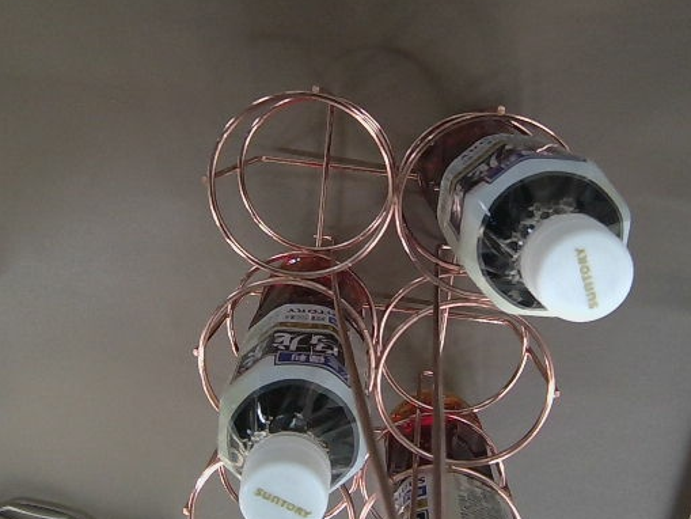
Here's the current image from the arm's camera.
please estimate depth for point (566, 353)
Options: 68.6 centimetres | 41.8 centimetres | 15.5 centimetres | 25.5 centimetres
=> 41.8 centimetres
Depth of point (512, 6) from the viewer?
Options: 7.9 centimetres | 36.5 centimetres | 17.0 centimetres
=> 36.5 centimetres
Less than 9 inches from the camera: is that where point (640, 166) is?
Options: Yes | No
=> No
